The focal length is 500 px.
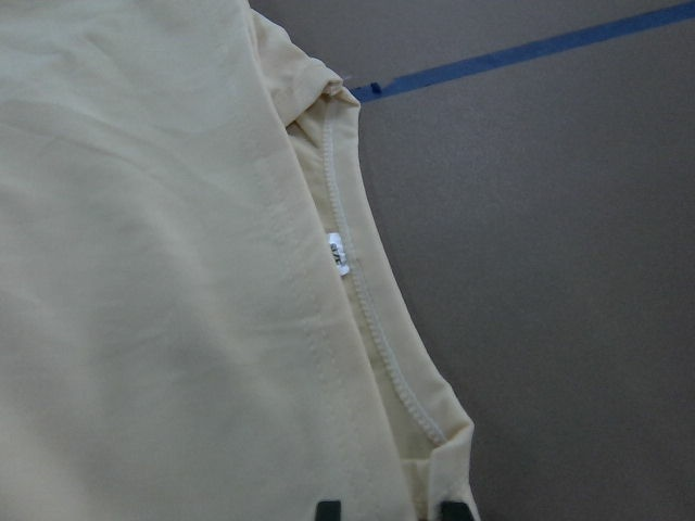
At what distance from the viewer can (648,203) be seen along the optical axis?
0.653 ft

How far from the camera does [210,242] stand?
0.690 ft

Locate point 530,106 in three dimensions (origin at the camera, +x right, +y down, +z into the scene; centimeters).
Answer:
(8.2, -6.9, 22.7)

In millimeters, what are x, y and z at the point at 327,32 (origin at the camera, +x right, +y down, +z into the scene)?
(-11, -120, 265)

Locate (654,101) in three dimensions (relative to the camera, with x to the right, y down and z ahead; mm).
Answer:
(134, -69, 219)

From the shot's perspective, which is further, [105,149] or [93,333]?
[105,149]

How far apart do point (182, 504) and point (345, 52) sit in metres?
0.21

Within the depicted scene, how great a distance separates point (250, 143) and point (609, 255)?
156 millimetres

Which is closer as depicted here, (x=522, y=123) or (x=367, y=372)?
(x=367, y=372)

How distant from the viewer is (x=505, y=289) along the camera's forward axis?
19.2cm

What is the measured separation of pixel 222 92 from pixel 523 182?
0.15 m

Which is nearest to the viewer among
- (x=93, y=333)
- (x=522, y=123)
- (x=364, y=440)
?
(x=364, y=440)

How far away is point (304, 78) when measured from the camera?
9.33 inches

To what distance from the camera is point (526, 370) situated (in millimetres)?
178

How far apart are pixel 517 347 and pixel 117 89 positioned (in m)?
0.22

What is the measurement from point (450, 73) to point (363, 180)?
0.236 ft

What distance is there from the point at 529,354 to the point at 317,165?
11.8 cm

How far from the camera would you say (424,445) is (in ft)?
0.55

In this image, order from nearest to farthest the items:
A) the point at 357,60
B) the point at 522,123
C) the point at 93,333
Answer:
the point at 93,333 → the point at 522,123 → the point at 357,60

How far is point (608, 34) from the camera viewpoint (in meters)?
0.24

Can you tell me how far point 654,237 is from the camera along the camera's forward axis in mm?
193

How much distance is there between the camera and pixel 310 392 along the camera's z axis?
17.8 centimetres

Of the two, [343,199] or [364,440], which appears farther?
[343,199]
